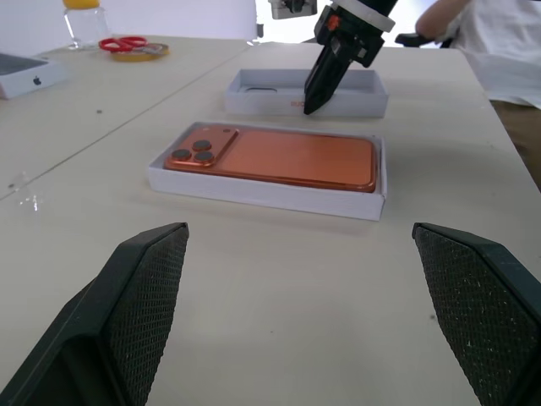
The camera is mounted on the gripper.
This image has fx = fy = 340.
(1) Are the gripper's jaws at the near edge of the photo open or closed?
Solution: Open
(2) From where this photo was taken, how far away is the surface at column 358, row 207?
Solution: 22.0 centimetres
(3) Estimate how far from the lens the shallow white box @ column 254, row 191 is.
Solution: 23.2 centimetres
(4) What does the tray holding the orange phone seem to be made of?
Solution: White cardboard
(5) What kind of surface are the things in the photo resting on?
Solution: A pale, off-white tabletop
(6) So how far away from us is the surface at column 147, row 52 in this picture?
Solution: 59.6 centimetres
(7) Find the depth of the surface at column 301, row 240.
Solution: 20.8 centimetres
